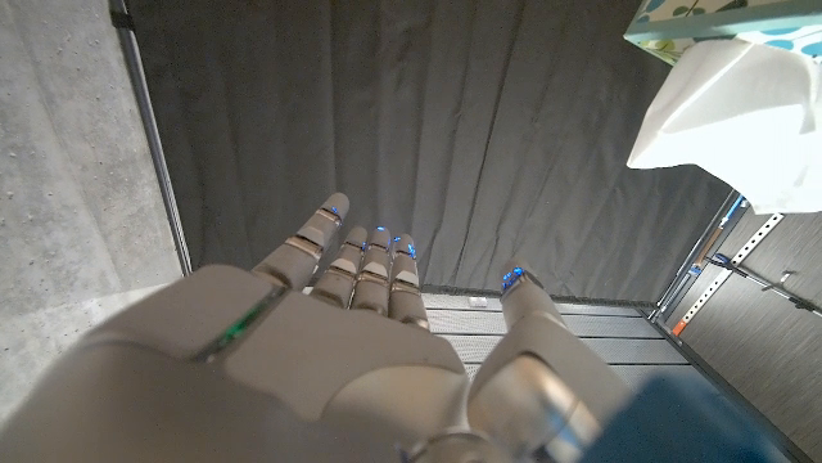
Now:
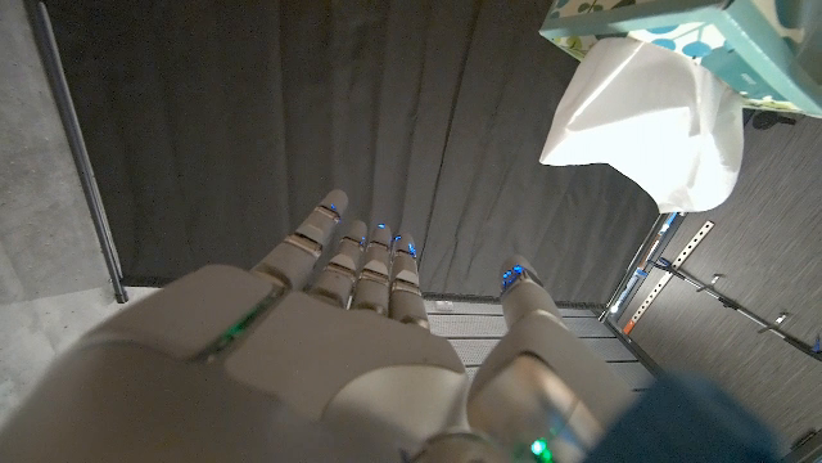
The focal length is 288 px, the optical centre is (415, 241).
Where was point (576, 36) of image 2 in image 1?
[668, 39]
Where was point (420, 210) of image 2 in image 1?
[461, 207]
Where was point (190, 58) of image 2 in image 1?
[252, 71]
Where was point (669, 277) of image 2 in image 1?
[728, 274]
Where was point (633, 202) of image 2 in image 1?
[690, 195]
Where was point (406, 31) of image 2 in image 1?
[451, 30]
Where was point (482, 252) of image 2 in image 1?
[523, 248]
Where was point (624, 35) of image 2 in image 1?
[731, 37]
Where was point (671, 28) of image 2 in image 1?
[791, 30]
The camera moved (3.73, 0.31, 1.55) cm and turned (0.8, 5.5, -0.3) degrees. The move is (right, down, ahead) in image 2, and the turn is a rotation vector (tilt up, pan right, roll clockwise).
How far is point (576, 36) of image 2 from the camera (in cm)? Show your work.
Match in image 1: (668, 39)
Lens distortion: small, but non-square pixels can throw off triangulation
Estimated depth ≈ 15.7 cm
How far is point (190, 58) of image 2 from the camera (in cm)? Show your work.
Match in image 1: (252, 71)
Lens distortion: small, but non-square pixels can throw off triangulation
Estimated depth ≈ 54.3 cm
